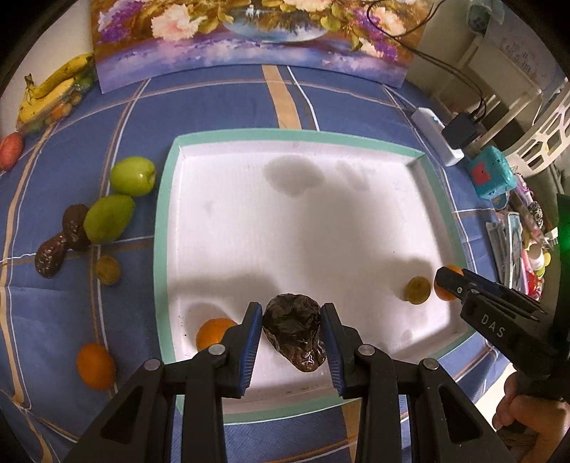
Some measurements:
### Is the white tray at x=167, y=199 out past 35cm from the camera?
no

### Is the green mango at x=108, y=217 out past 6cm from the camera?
yes

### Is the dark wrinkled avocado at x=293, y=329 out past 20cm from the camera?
no

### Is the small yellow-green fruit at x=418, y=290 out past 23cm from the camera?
no

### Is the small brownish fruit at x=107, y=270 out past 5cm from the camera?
yes

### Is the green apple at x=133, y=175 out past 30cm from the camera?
no

